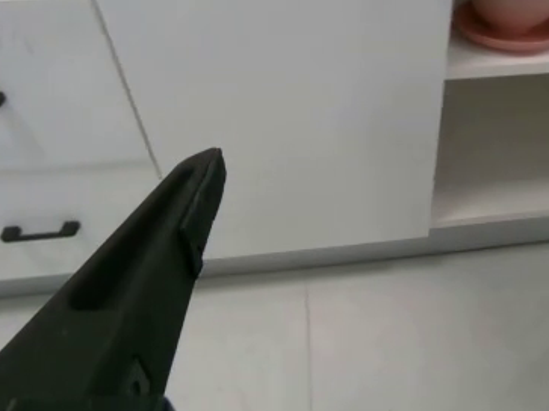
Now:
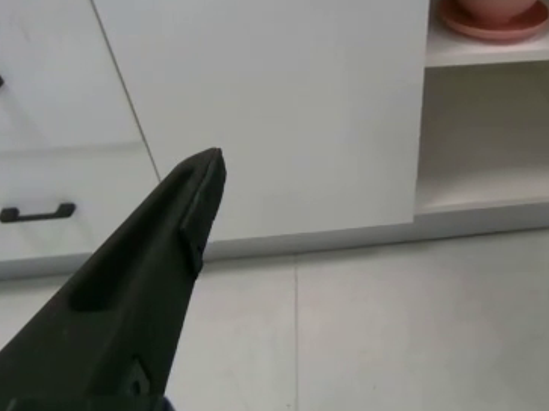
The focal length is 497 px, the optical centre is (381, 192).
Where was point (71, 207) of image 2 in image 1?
[76, 226]
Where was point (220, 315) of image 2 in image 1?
[229, 333]
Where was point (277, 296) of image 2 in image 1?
[288, 314]
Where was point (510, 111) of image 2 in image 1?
[523, 119]
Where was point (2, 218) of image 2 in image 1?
[4, 237]
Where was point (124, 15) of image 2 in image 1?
[133, 29]
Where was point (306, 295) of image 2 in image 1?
[317, 312]
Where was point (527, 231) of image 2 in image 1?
[542, 244]
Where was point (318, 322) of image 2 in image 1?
[330, 341]
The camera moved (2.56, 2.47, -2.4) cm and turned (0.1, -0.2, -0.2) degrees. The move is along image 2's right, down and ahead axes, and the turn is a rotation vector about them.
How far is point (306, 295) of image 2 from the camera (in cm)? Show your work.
Match in image 1: (317, 312)
Lens distortion: small
With the camera's turn undone = (317, 312) rotated by (-0.1, 0.2, 0.2) degrees = (318, 313)
Shift in y = 313 - 295 = 18 px
Pixels from centre = 313 - 192 = 121 px
Depth = (focal length * move down - pixels from centre * move ahead) / shift = (497 * 2.47 - 121 * (-2.4)) / 18 = (1227.59 - (-290.4)) / 18 = 1517.99 / 18 = 84.3 cm
